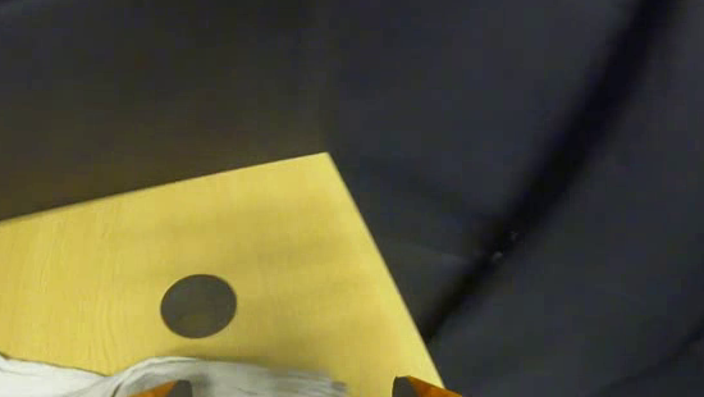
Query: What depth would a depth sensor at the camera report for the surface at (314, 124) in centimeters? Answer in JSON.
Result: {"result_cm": 39.8}
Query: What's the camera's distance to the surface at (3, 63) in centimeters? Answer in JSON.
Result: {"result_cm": 17.7}
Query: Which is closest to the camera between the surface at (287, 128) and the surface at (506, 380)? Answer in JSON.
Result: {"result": "surface at (287, 128)"}
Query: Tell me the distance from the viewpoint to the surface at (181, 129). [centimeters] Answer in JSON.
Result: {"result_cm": 33.0}
